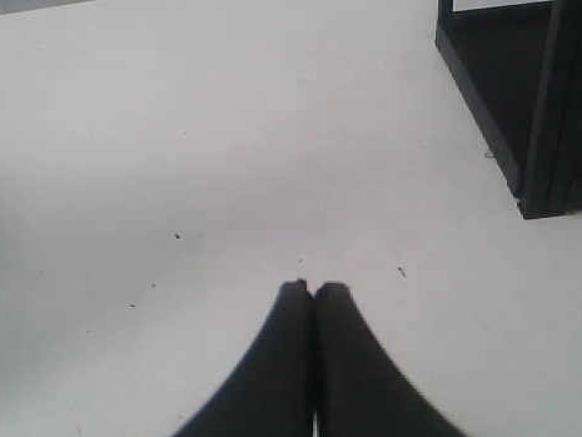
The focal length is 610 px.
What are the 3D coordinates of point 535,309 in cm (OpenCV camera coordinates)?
(11.6, 4.3, 29.7)

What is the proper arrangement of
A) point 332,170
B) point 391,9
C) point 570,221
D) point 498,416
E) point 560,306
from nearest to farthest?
point 498,416 → point 560,306 → point 570,221 → point 332,170 → point 391,9

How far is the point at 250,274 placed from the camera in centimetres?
33.4

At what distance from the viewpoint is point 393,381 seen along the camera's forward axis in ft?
0.277

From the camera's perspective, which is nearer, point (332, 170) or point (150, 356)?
point (150, 356)

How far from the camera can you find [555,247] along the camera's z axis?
327 mm

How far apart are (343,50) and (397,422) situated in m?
0.491

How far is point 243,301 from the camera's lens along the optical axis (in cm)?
32.1

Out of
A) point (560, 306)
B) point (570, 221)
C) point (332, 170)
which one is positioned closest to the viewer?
point (560, 306)

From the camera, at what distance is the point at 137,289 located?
13.23 inches

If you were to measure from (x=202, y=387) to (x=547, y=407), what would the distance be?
146mm

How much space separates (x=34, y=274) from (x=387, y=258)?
0.644 ft

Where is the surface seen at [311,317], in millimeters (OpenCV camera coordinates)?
(3, 16, 102)

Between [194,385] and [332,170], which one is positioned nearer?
[194,385]

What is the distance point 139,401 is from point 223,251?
3.78 inches

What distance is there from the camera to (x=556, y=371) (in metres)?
0.271

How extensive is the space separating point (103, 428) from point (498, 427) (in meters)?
0.164

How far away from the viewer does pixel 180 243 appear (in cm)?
36.0

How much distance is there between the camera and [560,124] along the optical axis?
303 millimetres

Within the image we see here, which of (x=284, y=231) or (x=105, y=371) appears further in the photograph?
(x=284, y=231)

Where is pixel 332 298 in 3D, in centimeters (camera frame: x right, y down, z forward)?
(0.7, 1.4, 11.1)

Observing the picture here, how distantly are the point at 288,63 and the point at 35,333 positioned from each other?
308 mm

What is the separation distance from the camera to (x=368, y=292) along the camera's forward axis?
0.316m
